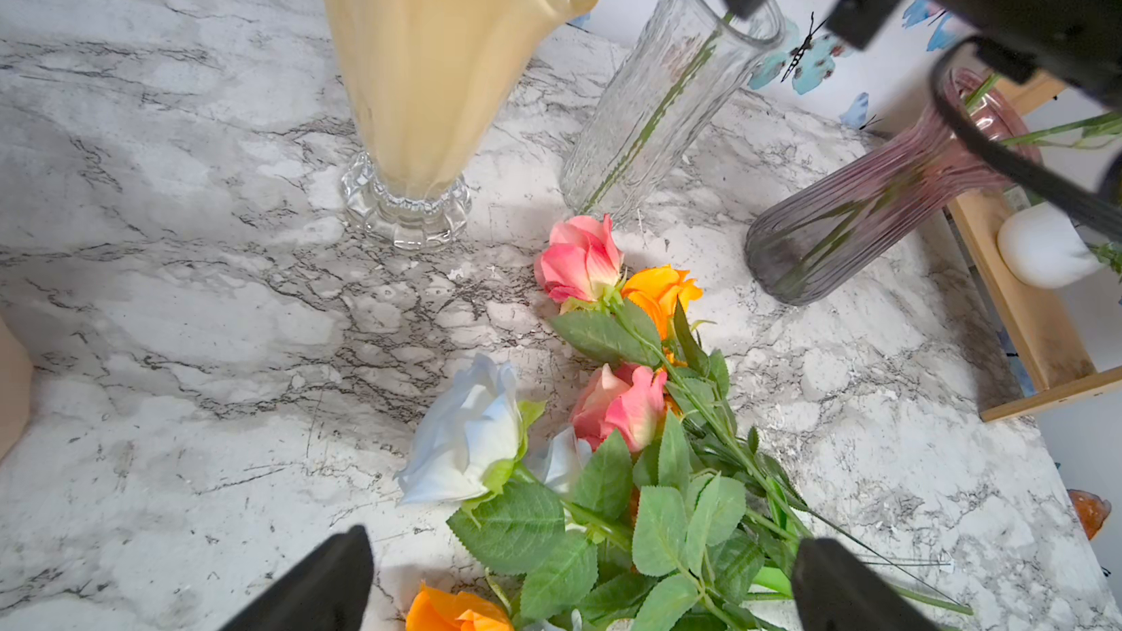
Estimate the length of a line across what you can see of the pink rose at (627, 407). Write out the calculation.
True size ≈ 5.5 cm
Opposite edges: (576, 403), (665, 411)
Size in pixels = sqrt((665 - 576)^2 + (411 - 403)^2) = 89 px
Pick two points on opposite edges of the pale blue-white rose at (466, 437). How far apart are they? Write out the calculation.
True size ≈ 4.6 cm
Opposite edges: (424, 419), (515, 459)
Size in pixels = sqrt((515 - 424)^2 + (459 - 419)^2) = 99 px
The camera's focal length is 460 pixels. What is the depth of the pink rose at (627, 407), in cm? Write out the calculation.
Depth = focal length * true size / size in pixels = 460 * 5.5 / 89 = 28.4 cm
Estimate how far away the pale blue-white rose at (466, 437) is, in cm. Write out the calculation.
Depth = focal length * true size / size in pixels = 460 * 4.6 / 99 = 21.4 cm
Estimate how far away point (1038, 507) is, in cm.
52.7
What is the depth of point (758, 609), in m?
0.332
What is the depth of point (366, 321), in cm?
30.0
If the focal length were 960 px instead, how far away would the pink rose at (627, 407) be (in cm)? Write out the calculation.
Depth = focal length * true size / size in pixels = 960 * 5.5 / 89 = 59.3 cm
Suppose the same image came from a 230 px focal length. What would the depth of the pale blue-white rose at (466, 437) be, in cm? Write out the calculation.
Depth = focal length * true size / size in pixels = 230 * 4.6 / 99 = 10.7 cm
